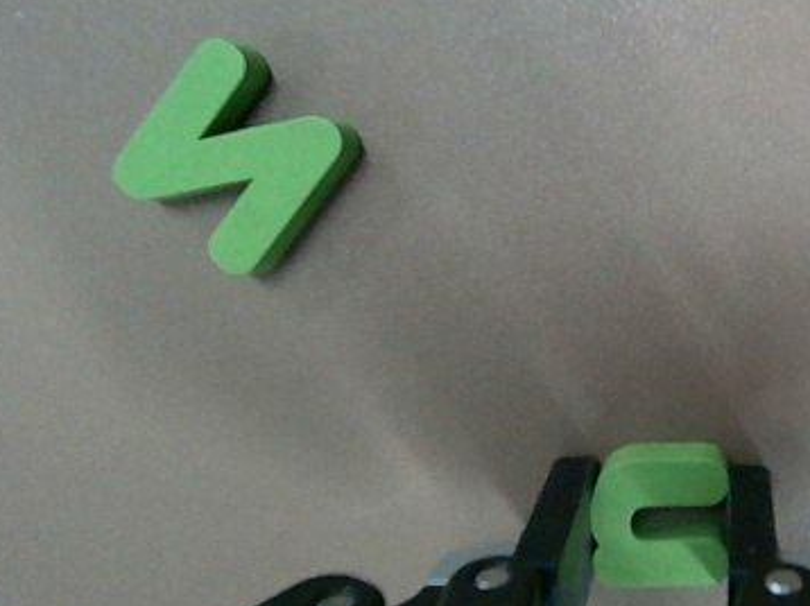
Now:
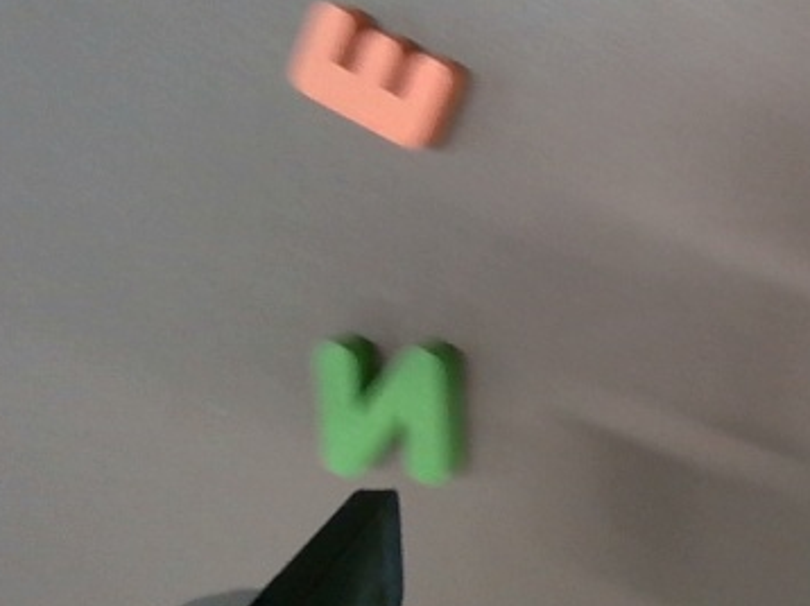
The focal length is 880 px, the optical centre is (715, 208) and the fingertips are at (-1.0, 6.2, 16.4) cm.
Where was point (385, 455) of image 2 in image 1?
[193, 200]
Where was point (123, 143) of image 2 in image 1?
out of view
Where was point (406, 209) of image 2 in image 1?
out of view
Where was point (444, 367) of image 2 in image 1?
[341, 158]
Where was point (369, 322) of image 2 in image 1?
[287, 51]
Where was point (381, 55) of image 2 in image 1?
out of view
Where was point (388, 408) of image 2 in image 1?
[243, 160]
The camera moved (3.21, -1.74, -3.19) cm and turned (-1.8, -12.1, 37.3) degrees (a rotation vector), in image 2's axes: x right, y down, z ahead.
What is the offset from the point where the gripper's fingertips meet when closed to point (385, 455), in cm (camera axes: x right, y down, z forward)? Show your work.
Match in image 1: (193, 200)
Lens distortion: small
Without the rotation = (193, 200) rotated by (1.8, 12.1, -37.3) degrees = (491, 410)
Parallax in x = 491 - 385 = 106 px
Pixels from centre = 491 - 715 = -224 px
Depth = (focal length * move right - pixels from centre * move ahead) / parallax = (880 * 3.21 - (-224) * (-3.19)) / 106 = (2824.8 - 714.56) / 106 = 2110.24 / 106 = 19.9 cm
Right of the camera = (x - centre x) * depth / focal length = (385 - 715) * 19.9 / 880 = -7.5 cm
Down from the camera = (y - centre y) * depth / focal length = (455 - 208) * 19.9 / 880 = 5.6 cm
Offset = (right, down, depth) - fingertips = (-7.5, 5.6, 19.9) - (-1.0, 6.2, 16.4) = (-6.5, -0.6, 3.5) cm
Is that point where the fingertips would close? no
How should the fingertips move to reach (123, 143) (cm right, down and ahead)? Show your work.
Match in image 1: out of view, so can't triangulate
Depth by eye: about 20.0 cm
Right of the camera = (x - centre x) * depth / focal length = (123 - 715) * 20.0 / 880 = -13.5 cm
Down from the camera = (y - centre y) * depth / focal length = (143 - 208) * 20.0 / 880 = -1.5 cm
Offset = (right, down, depth) - fingertips = (-13.5, -1.5, 20.0) - (-1.0, 6.2, 16.4) = (-12.5, -7.7, 3.6) cm
Is that point where the fingertips would close? no
